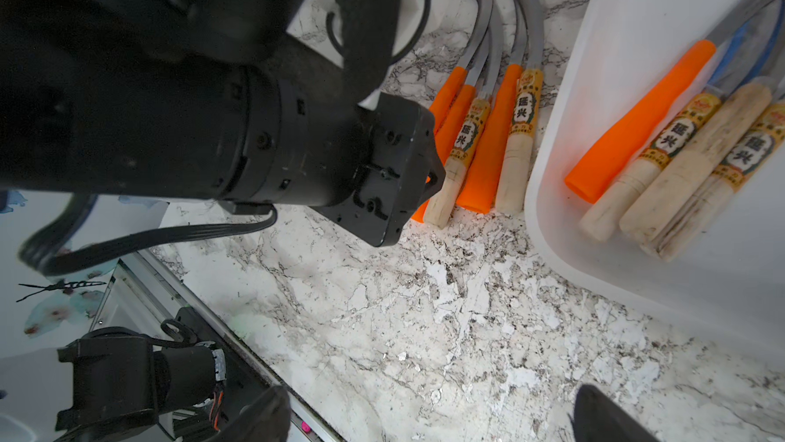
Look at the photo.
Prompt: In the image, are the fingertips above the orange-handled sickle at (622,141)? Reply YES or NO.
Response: NO.

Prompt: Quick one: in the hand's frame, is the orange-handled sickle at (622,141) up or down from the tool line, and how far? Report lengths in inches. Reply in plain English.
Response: In the tool frame, the vertical correction needed to align with the orange-handled sickle at (622,141) is 1.7 in up.

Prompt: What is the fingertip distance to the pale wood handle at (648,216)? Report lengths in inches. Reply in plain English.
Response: The distance from the fingertips to the pale wood handle at (648,216) is 8.0 in.

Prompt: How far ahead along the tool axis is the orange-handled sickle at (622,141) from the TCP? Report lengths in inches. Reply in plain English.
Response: The forward distance from the fingertips along the gripper's axis to the orange-handled sickle at (622,141) is 7.5 in.

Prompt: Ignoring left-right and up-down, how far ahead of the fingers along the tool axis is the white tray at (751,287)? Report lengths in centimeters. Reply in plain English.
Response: The white tray at (751,287) lies ahead of the gripper tips, along the gripper axis, by 10.9 cm.

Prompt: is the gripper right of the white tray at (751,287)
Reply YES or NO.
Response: NO

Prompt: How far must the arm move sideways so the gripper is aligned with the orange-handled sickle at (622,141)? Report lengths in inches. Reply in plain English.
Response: The left-right offset of the orange-handled sickle at (622,141) with respect to the end effector is 6.4 in right.

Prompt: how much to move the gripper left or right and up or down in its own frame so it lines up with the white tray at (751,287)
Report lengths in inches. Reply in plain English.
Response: To line the gripper up with the white tray at (751,287) in its own frame, it should move 9.0 in right and 1.4 in down.

